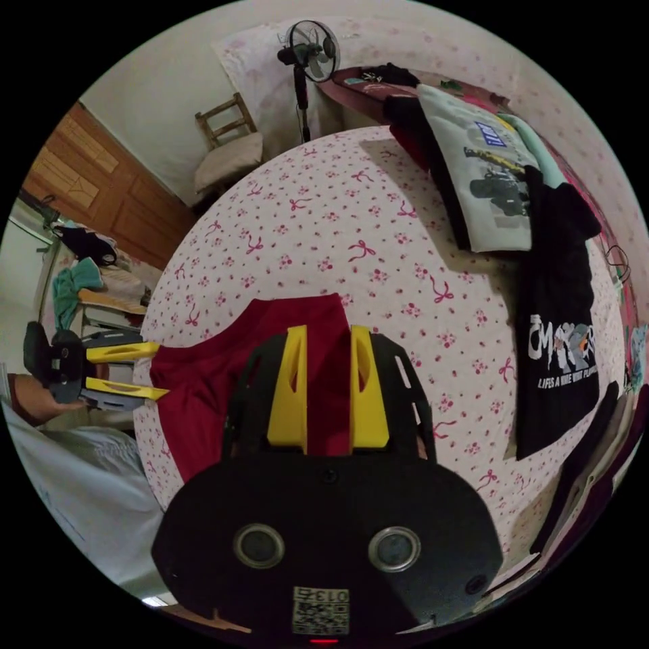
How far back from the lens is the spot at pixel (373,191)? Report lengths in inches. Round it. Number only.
8
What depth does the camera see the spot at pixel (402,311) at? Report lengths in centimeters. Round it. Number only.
17
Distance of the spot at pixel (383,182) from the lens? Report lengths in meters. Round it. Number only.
0.20
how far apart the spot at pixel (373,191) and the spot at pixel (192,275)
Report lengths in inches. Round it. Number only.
10
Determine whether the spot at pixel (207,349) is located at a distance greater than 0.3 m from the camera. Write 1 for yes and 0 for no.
0
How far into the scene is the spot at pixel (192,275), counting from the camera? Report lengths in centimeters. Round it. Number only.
21
